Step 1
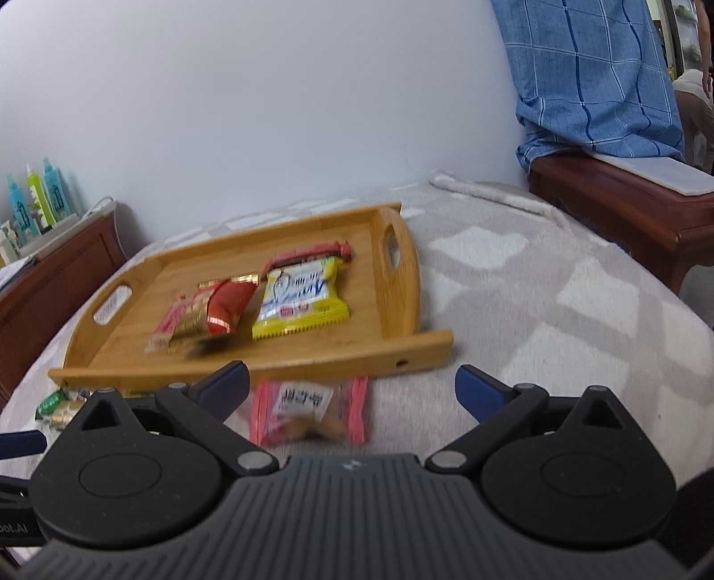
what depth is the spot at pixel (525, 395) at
Approx. 8.2 cm.

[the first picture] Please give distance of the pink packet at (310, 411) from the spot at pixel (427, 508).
Approx. 14.1 cm.

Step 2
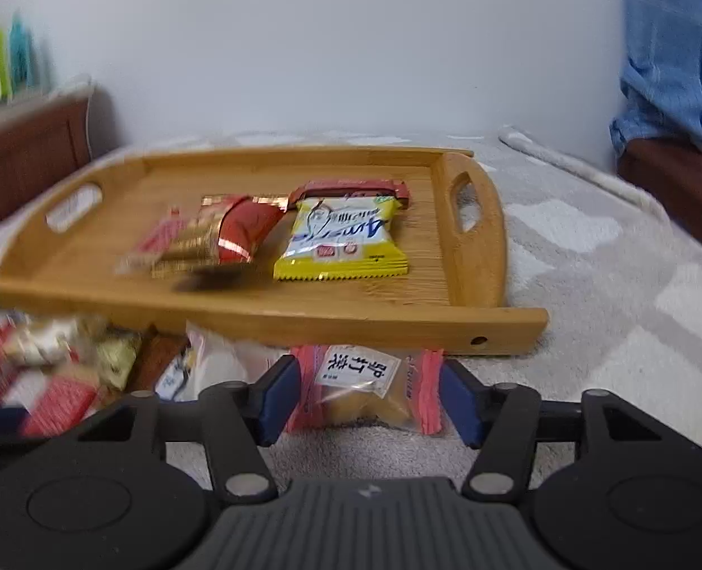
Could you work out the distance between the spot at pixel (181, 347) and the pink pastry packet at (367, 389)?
Approx. 10.3 cm.

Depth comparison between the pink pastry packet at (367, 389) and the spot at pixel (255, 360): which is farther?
The spot at pixel (255, 360).

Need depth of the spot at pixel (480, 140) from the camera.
Approx. 60.1 cm.

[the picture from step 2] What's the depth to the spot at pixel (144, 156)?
Approx. 41.5 cm.

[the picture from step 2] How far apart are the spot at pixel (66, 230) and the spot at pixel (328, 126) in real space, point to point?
Approx. 48.1 cm.

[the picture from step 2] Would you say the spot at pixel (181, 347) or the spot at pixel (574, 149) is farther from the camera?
The spot at pixel (574, 149).

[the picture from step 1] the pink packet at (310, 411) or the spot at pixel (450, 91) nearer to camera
The pink packet at (310, 411).

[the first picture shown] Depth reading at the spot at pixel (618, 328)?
Approx. 20.0 cm.

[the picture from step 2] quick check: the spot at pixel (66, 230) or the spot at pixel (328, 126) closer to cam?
The spot at pixel (66, 230).

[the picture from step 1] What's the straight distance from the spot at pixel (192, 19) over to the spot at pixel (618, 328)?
Approx. 85.3 cm.

